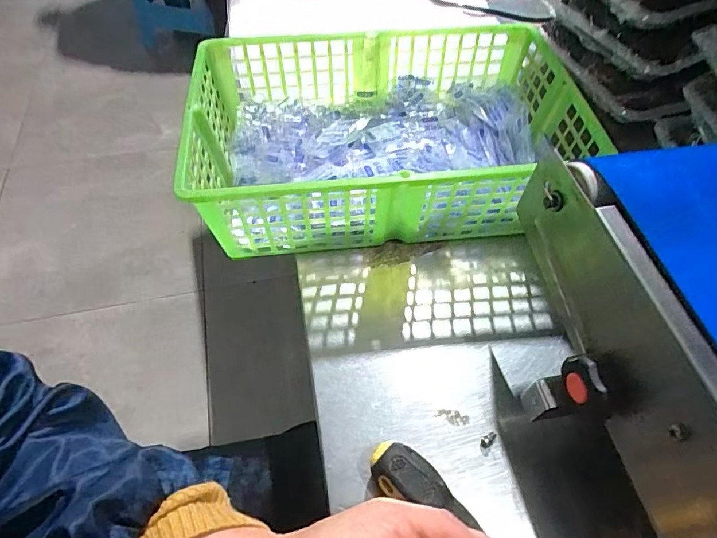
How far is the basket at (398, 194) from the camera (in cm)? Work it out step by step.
Edge pixels: (175, 169), (614, 147)
True size ≈ 43.5 cm
Apparent size = √((614 - 175)² + (169 - 147)²) = 440 px
Focal length ≈ 440 px
Distance = focal length · true size / apparent size = 440 · 43.5 / 440 = 43.5 cm
